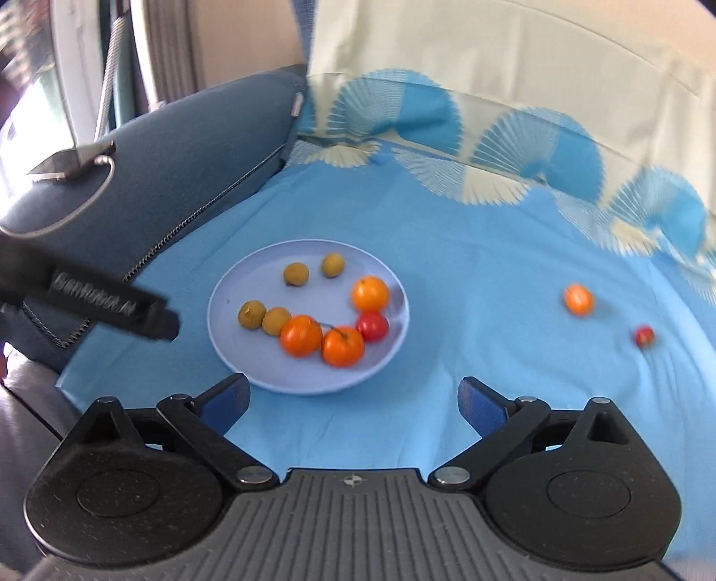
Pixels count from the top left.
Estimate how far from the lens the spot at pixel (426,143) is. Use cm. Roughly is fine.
57 centimetres
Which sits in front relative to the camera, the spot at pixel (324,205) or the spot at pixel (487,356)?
the spot at pixel (487,356)
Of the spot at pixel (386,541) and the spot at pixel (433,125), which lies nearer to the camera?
the spot at pixel (386,541)
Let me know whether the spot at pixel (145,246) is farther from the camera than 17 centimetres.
yes
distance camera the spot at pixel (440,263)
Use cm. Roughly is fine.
40 centimetres
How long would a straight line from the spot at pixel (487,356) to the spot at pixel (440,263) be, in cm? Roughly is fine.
14 centimetres
